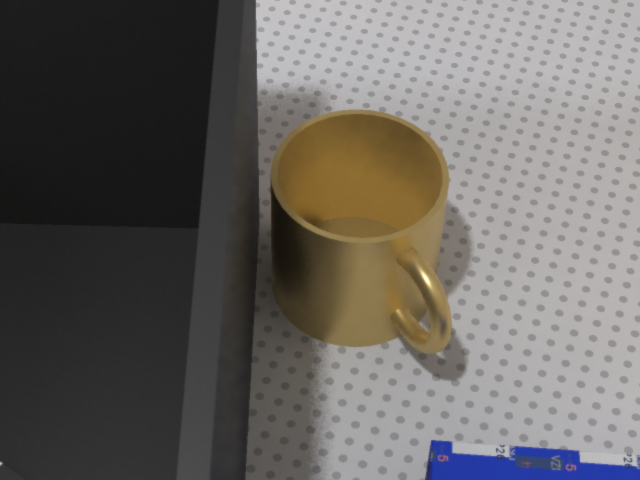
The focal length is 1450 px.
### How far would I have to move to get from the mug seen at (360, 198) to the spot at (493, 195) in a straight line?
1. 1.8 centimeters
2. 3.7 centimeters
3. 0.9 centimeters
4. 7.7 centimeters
4. 7.7 centimeters

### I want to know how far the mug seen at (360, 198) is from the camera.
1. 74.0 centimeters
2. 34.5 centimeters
1. 74.0 centimeters

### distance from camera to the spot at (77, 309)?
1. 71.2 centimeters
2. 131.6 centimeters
1. 71.2 centimeters

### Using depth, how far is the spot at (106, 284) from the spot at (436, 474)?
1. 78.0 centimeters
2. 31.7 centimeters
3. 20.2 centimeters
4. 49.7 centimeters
3. 20.2 centimeters

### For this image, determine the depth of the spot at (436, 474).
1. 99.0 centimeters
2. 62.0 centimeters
2. 62.0 centimeters

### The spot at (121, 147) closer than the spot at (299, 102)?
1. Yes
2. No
1. Yes

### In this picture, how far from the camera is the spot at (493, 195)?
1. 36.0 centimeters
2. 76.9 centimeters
2. 76.9 centimeters

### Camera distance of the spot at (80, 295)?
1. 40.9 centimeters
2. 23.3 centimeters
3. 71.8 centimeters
3. 71.8 centimeters

